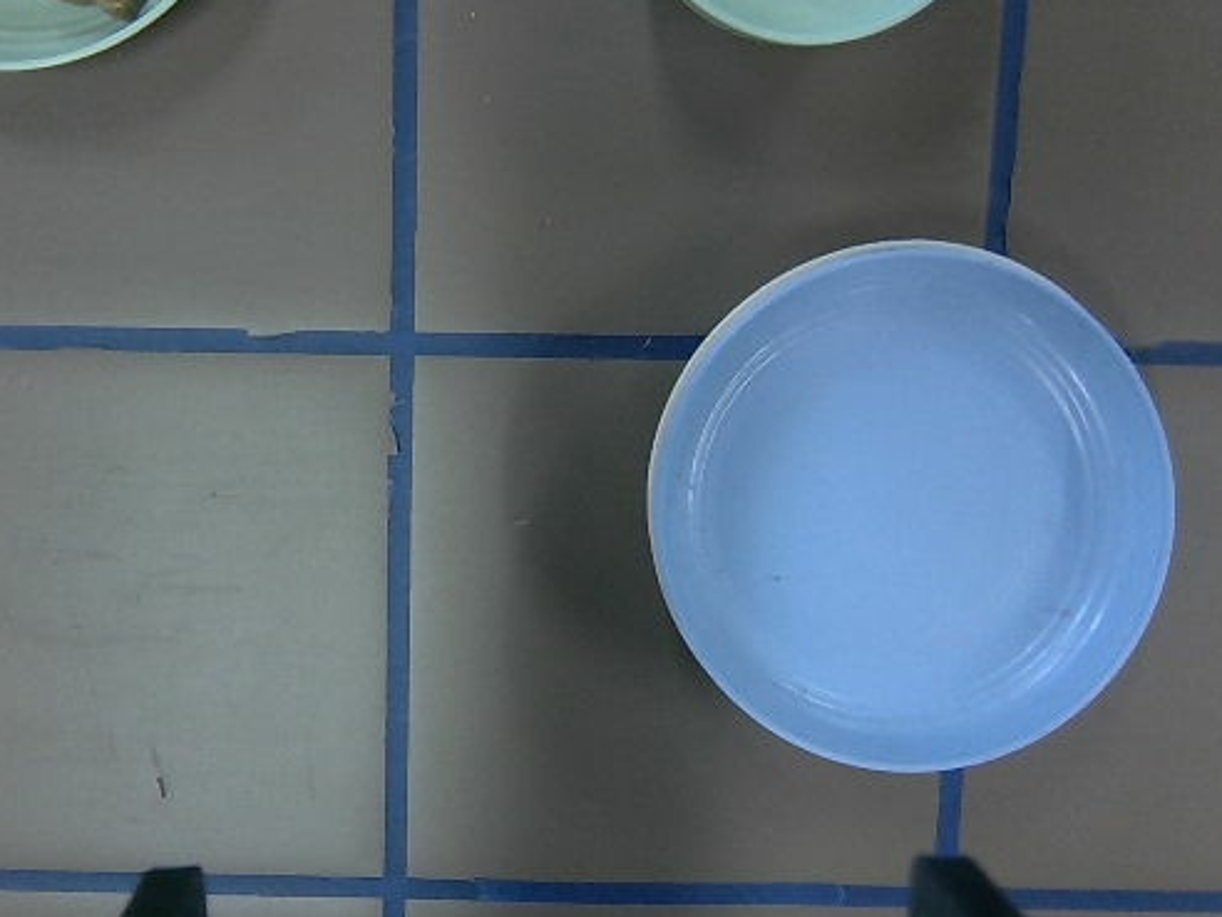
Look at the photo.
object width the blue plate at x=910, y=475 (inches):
8
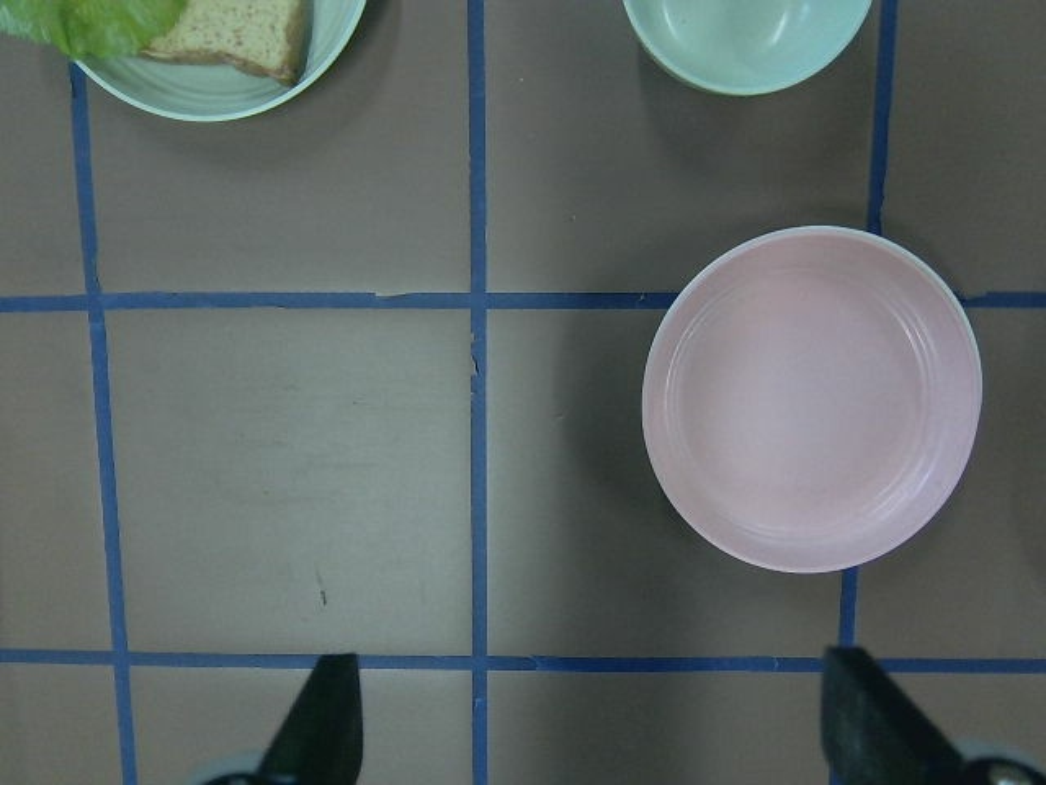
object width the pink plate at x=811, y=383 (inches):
8
